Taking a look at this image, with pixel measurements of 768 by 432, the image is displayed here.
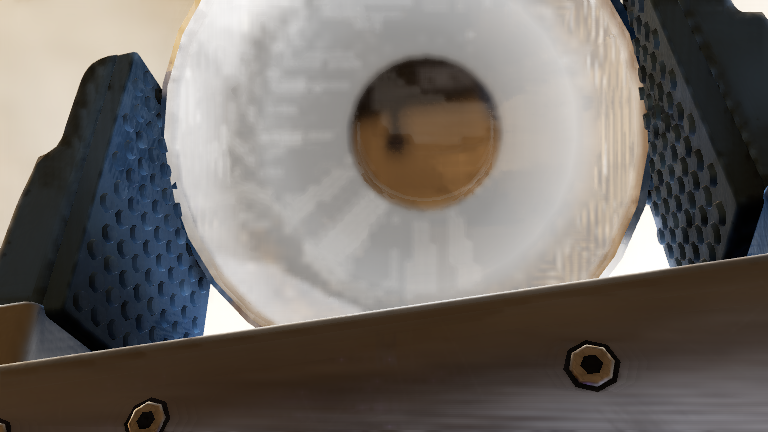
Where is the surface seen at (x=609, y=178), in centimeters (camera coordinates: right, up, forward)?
(4.0, 0.7, 12.5)

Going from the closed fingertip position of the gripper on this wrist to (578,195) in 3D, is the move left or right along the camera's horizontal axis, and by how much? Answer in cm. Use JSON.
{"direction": "right", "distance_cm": 3.7}

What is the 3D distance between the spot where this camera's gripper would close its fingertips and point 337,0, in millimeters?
33

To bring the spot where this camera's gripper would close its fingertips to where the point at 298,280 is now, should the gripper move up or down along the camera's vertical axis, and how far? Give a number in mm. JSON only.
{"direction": "down", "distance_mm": 38}

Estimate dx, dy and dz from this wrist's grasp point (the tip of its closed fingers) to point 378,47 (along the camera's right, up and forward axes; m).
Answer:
(-0.003, 0.015, 0.037)

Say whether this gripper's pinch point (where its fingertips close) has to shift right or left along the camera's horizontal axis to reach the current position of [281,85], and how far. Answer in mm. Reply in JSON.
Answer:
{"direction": "left", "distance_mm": 25}

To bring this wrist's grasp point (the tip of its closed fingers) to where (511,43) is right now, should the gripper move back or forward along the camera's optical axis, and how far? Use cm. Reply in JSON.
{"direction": "forward", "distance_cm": 2.5}

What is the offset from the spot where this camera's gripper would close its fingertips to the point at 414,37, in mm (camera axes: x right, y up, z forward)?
(6, 17, 36)

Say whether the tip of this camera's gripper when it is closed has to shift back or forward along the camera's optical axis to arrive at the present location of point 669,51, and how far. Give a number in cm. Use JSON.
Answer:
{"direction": "back", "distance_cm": 3.6}

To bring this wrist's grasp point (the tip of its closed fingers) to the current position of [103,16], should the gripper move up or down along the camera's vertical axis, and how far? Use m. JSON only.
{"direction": "up", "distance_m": 0.029}

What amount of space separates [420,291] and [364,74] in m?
0.056

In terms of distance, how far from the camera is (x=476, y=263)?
158 millimetres

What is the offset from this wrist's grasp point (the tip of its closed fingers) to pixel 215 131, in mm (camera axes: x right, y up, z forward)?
(-35, -8, 9)

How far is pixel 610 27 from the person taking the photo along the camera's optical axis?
112 millimetres

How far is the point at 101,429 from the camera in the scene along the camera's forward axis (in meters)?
0.070

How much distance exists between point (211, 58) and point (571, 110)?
7.4 centimetres

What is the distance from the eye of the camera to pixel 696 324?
0.062 meters

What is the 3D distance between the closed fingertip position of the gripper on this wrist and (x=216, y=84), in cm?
3.4

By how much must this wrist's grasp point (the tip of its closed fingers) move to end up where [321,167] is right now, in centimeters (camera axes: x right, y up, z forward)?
(-1.7, -1.3, 4.0)

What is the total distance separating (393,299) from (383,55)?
0.060 meters
